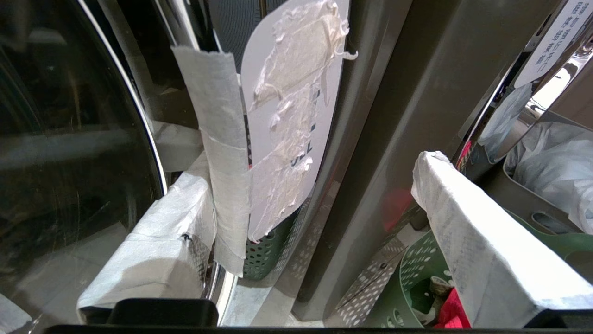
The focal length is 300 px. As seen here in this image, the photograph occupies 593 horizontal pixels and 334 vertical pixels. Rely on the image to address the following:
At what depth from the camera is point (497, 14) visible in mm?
181

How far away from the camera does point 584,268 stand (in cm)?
39.5

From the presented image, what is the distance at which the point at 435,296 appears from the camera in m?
0.53
